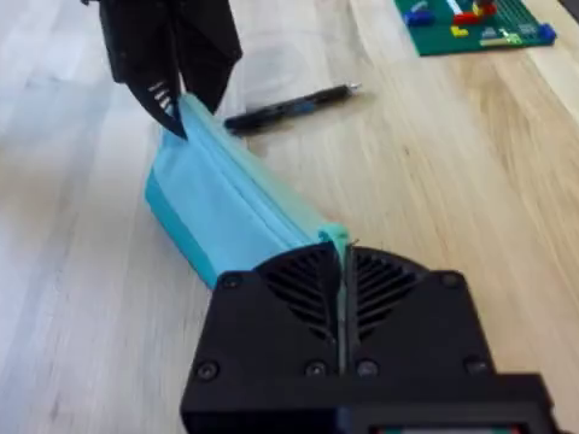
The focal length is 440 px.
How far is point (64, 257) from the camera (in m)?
0.336
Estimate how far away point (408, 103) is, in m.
0.450
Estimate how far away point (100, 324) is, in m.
0.303
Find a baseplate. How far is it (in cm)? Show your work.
Location: (436, 41)
Opposite edges: (408, 27), (539, 27)
Size in pixels = 539 - 408 = 131 px
True size ≈ 15.5 cm
Distance from the camera = focal length · true size / size in pixels = 440 · 15.5 / 131 = 52.1 cm
